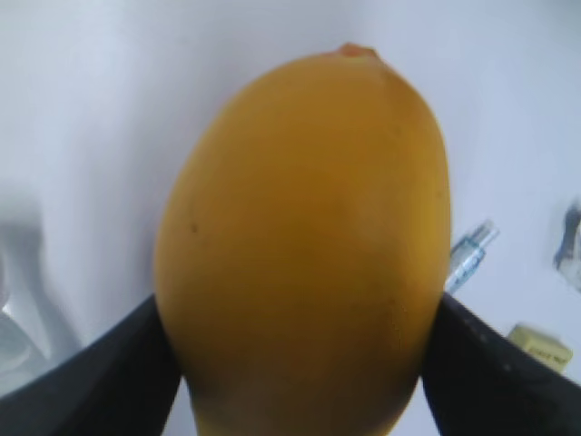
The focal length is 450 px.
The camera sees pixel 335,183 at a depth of 7.8 centimeters.
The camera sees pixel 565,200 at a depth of 21.2 centimeters.
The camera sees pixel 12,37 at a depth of 14.1 centimeters.
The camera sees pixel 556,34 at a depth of 18.0 centimeters.
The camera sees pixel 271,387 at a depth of 8.5 centimeters.
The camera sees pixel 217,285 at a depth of 8.2 centimeters.
